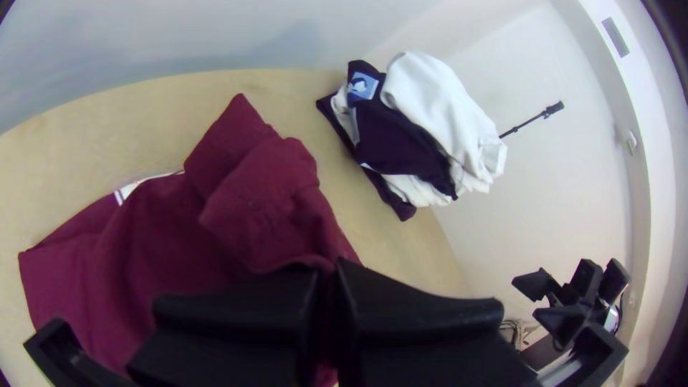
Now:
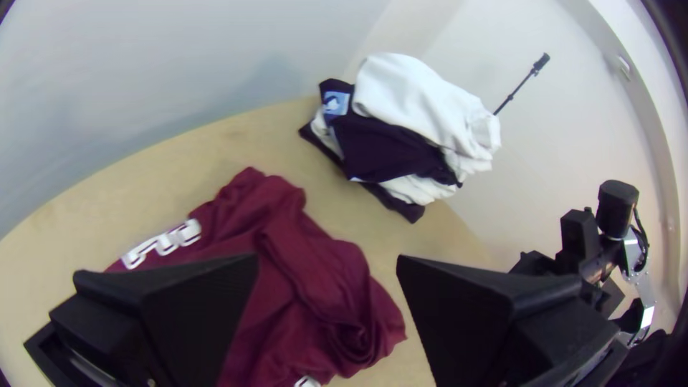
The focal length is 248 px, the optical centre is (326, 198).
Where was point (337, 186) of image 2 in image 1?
[342, 166]
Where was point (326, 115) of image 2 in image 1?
[350, 95]
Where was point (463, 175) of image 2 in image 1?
[462, 190]
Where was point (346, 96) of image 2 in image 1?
[375, 82]
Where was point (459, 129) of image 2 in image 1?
[473, 147]
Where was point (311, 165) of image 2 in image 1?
[322, 139]
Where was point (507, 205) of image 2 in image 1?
[482, 228]
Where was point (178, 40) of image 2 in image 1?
out of view
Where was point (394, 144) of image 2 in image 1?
[409, 142]
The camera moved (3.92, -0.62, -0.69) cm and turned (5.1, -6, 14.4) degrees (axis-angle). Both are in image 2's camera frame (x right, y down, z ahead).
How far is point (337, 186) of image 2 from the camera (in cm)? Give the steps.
Match in image 1: (342, 166)
Lens distortion: small
Without the rotation = (342, 166) rotated by (-5.1, 6, -14.4) degrees = (362, 182)
Parallax in x = 362 - 337 = 25 px
Pixels from centre = 362 - 326 = 36 px
Depth = (focal length * move right - pixels from centre * move ahead) / parallax = (248 * 3.92 - 36 * (-0.69)) / 25 = (972.16 - (-24.84)) / 25 = 997 / 25 = 39.9 cm
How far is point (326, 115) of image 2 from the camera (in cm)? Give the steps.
Match in image 1: (350, 95)
Lens distortion: too large to triangulate
Estimated depth ~ 38.0 cm
